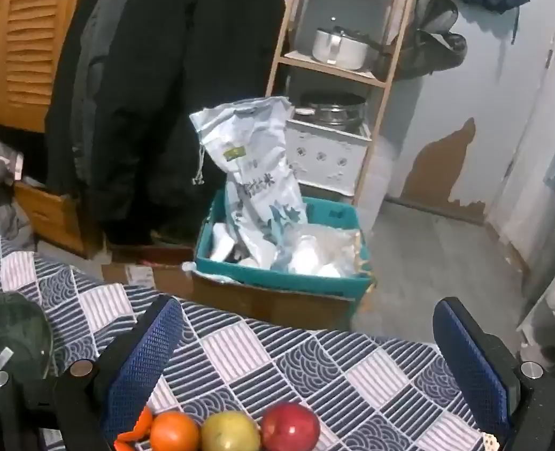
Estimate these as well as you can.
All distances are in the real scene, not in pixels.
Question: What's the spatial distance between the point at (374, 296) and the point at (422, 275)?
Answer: 11.1 inches

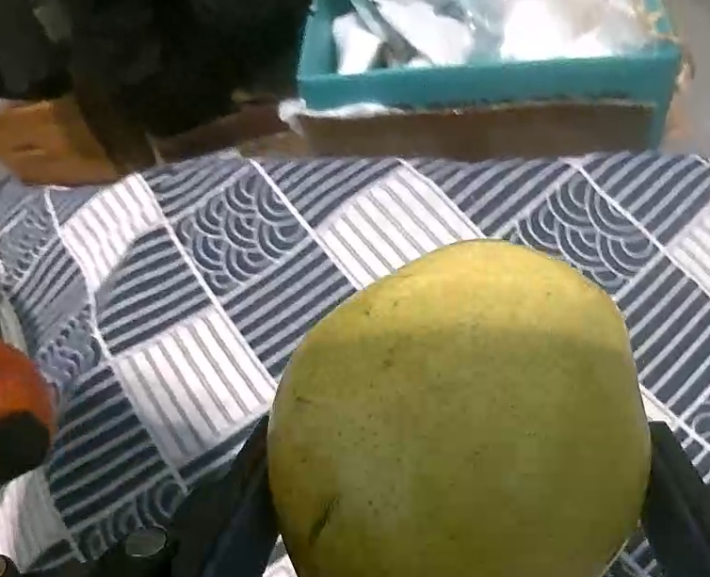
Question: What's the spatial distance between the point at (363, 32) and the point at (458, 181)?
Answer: 12.0 inches

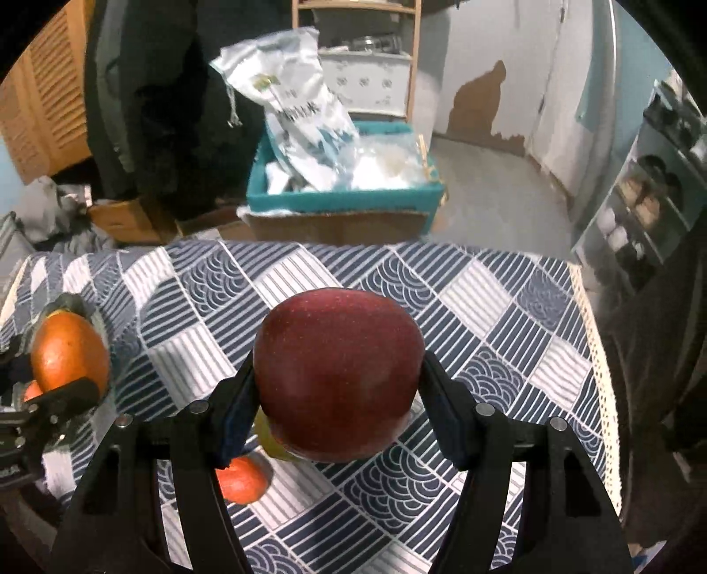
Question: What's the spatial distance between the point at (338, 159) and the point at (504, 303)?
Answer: 14.7 inches

